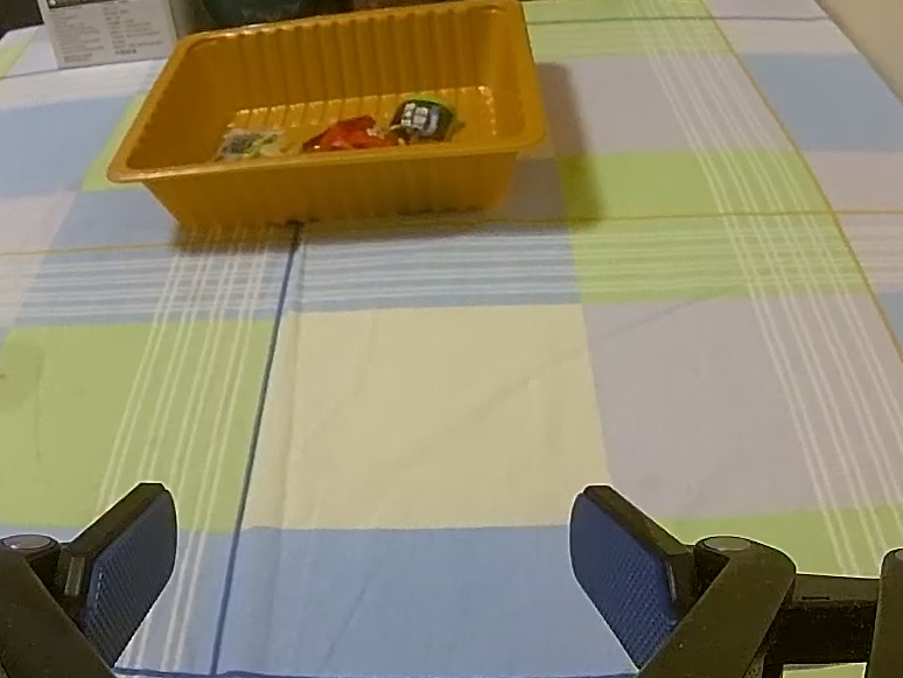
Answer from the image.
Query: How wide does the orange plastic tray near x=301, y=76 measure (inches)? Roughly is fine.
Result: About 11 in across.
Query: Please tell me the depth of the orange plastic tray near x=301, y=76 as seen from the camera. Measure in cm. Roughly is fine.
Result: 68 cm.
